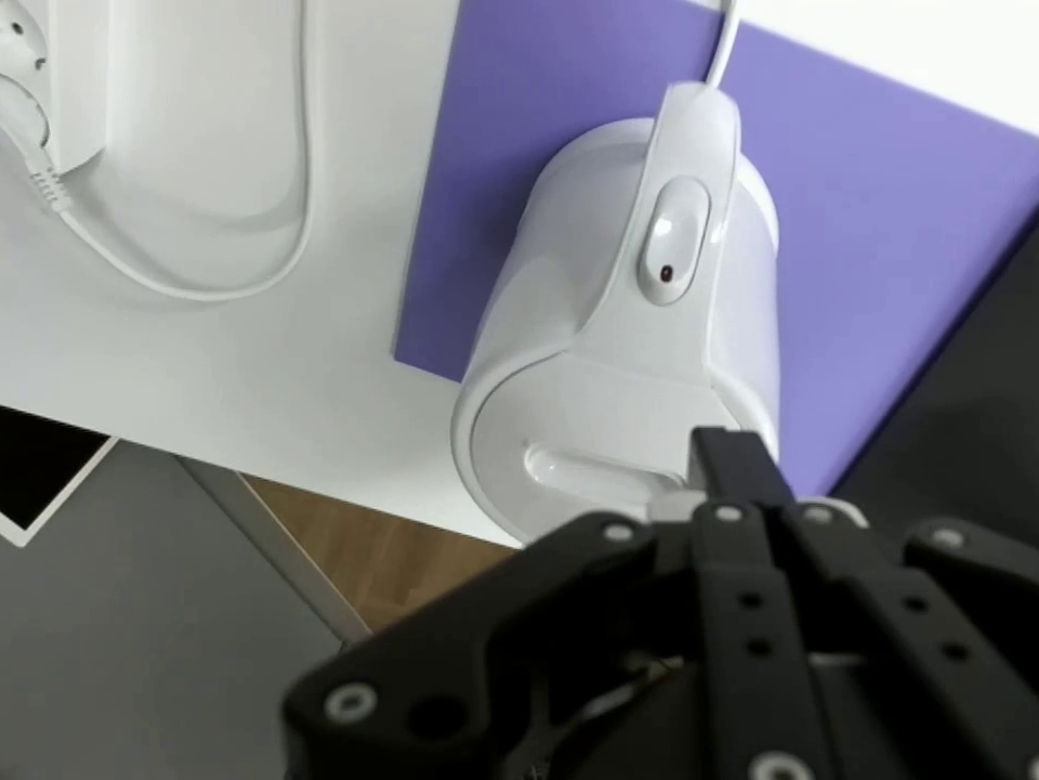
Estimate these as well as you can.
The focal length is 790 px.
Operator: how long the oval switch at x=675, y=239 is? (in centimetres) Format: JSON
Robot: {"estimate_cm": 4.0}
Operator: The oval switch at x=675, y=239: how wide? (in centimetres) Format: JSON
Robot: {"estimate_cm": 1.7}
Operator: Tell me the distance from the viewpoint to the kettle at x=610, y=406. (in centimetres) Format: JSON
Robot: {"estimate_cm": 27.3}
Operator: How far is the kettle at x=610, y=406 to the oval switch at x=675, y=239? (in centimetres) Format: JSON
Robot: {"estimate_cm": 6.3}
